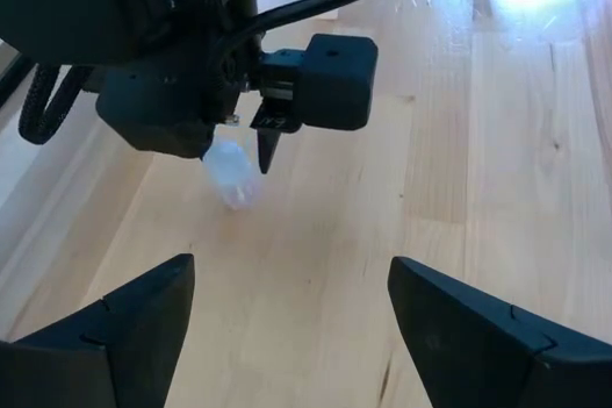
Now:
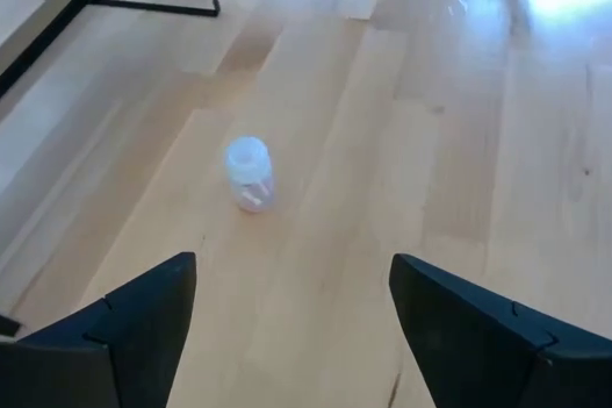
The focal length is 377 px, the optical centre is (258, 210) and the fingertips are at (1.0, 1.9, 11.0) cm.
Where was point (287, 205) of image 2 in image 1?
[271, 202]
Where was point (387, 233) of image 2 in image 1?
[368, 222]
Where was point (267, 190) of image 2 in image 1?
[251, 188]
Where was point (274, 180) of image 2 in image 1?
[258, 179]
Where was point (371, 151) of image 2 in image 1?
[347, 144]
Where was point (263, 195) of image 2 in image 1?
[247, 194]
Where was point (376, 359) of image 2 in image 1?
[365, 355]
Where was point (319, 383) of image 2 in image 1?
[312, 381]
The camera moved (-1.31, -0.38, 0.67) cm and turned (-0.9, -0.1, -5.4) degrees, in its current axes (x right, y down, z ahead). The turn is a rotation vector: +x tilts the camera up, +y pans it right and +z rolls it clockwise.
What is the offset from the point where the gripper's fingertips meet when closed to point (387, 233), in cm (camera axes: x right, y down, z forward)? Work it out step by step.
Match in image 1: (368, 222)
Lens distortion: small
With the camera's turn undone = (368, 222) rotated by (0.9, 0.1, 5.4) degrees = (367, 226)
Parallax in x = 367 - 387 = -20 px
Pixels from centre = 367 - 258 = 109 px
Depth = (focal length * move right - pixels from centre * move ahead) / parallax = (377 * (-1.31) - 109 * 0.67) / (-20) = (-493.87 - 73.03) / (-20) = -566.9 / (-20) = 28.3 cm
Right of the camera = (x - centre x) * depth / focal length = (387 - 258) * 28.3 / 377 = 9.7 cm
Down from the camera = (y - centre y) * depth / focal length = (233 - 210) * 28.3 / 377 = 1.7 cm
Offset = (right, down, depth) - fingertips = (9.7, 1.7, 28.3) - (1.0, 1.9, 11.0) = (8.7, -0.2, 17.3) cm
Would closing now pinch that exact spot? no
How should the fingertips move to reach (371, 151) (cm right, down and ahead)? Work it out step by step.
Match in image 1: (347, 144)
Lens distortion: small
With the camera's turn undone = (347, 144) rotated by (0.9, 0.1, 5.4) degrees = (354, 147)
Parallax in x = 354 - 371 = -17 px
Pixels from centre = 354 - 258 = 96 px
Depth = (focal length * move right - pixels from centre * move ahead) / parallax = (377 * (-1.31) - 96 * 0.67) / (-17) = (-493.87 - 64.32) / (-17) = -558.19 / (-17) = 32.8 cm
Right of the camera = (x - centre x) * depth / focal length = (371 - 258) * 32.8 / 377 = 9.8 cm
Down from the camera = (y - centre y) * depth / focal length = (151 - 210) * 32.8 / 377 = -5.1 cm
Offset = (right, down, depth) - fingertips = (9.8, -5.1, 32.8) - (1.0, 1.9, 11.0) = (8.8, -7.0, 21.8) cm
Would closing now pinch that exact spot? no
